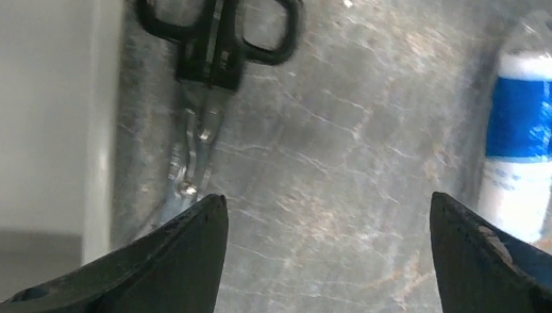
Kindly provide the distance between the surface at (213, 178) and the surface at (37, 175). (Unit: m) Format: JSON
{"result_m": 0.069}

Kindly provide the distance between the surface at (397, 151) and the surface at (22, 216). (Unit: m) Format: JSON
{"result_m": 0.161}

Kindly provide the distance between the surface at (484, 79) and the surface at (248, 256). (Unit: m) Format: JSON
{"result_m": 0.134}

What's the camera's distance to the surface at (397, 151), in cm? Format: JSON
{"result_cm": 20.4}

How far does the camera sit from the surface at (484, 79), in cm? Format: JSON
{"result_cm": 19.7}

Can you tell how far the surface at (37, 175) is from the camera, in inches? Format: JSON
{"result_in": 7.8}

